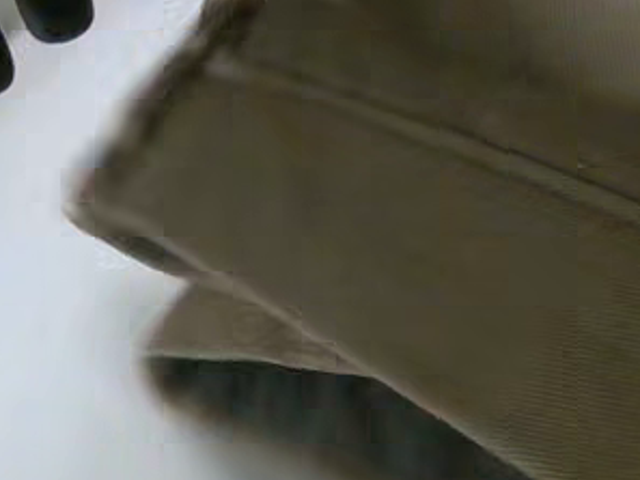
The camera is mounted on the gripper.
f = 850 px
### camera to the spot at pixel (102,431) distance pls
21.1 cm

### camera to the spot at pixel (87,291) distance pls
26.3 cm

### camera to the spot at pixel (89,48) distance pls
45.8 cm

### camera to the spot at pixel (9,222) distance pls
34.3 cm

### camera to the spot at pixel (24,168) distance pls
38.0 cm

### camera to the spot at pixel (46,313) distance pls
26.9 cm

